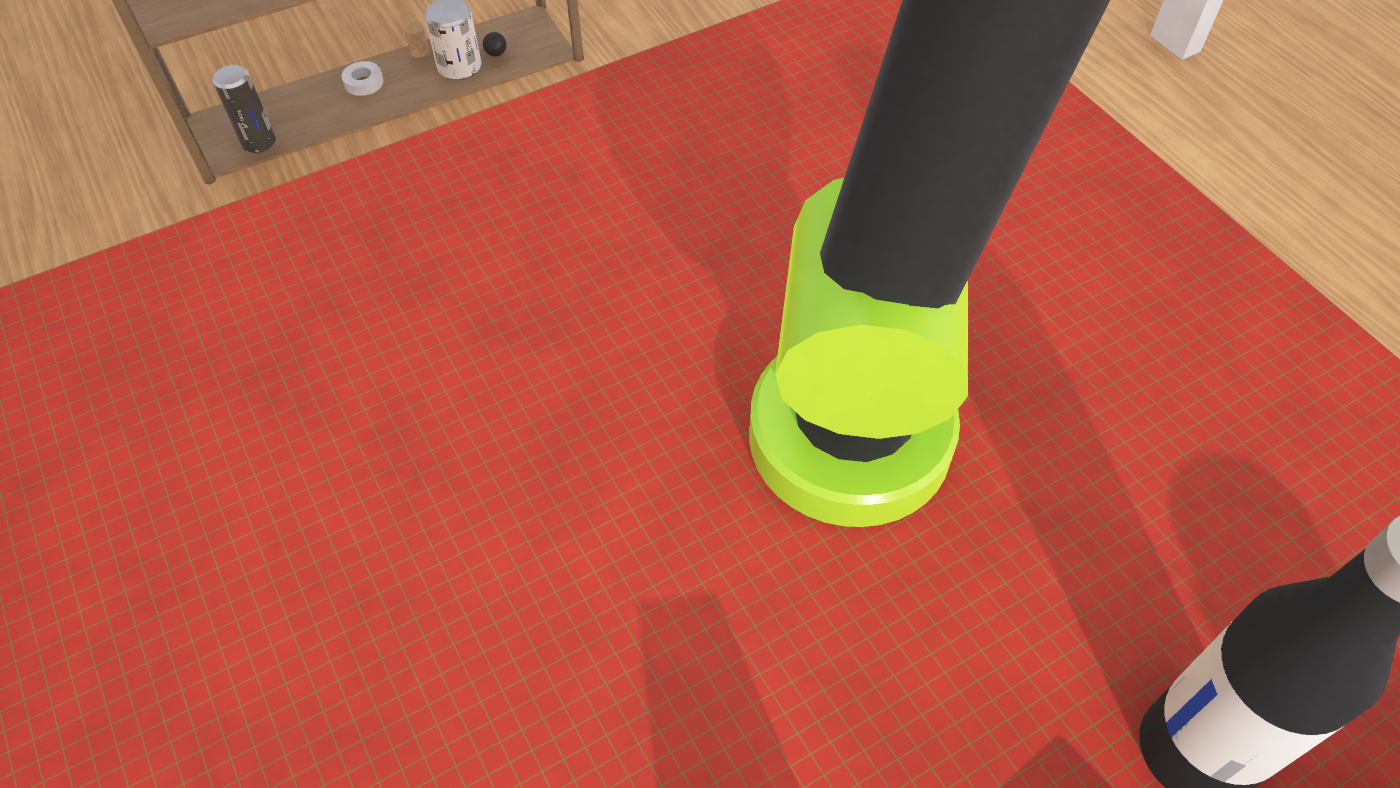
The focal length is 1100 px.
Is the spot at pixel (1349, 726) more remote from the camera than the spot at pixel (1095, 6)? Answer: Yes
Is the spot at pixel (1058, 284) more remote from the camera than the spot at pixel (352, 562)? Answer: Yes
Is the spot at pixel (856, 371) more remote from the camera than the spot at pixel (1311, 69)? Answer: No
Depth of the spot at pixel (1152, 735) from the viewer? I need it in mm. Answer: 570
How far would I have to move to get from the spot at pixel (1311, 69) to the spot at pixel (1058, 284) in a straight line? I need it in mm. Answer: 1395
